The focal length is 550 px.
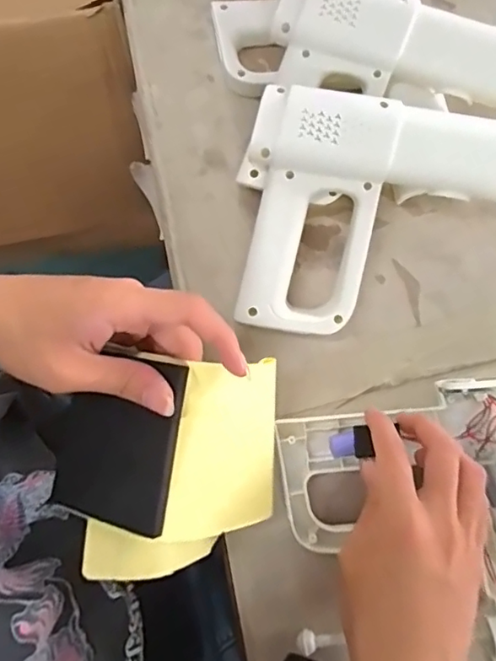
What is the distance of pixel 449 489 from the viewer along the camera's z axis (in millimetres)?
323

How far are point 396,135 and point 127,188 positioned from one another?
0.326 meters

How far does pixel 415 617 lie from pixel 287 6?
396mm

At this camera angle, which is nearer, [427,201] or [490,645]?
[490,645]

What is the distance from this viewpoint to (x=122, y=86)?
51.4 centimetres

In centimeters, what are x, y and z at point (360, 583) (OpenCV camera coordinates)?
(6.2, 13.0, 31.9)

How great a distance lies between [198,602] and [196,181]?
0.359m

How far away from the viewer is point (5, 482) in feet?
1.347

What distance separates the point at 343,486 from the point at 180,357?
0.172m

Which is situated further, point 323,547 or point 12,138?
point 12,138

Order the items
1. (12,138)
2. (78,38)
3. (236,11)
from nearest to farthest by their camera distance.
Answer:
(236,11) < (78,38) < (12,138)

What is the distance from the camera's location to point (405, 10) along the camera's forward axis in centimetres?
36.8

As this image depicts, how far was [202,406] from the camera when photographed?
333 mm

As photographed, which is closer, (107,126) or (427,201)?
(427,201)

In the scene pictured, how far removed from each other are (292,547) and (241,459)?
0.326 feet

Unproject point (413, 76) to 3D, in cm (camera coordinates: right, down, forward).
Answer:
(13.0, -19.9, 38.9)

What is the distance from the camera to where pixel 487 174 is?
1.217ft

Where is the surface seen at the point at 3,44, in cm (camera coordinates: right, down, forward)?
(-21.8, -25.9, 46.7)

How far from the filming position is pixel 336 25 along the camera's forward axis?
0.379 meters

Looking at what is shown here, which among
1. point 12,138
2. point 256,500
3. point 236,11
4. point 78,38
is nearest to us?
point 256,500

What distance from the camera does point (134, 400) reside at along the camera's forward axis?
31.8 cm

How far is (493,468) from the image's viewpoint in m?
0.378

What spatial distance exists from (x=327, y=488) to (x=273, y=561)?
0.196 feet
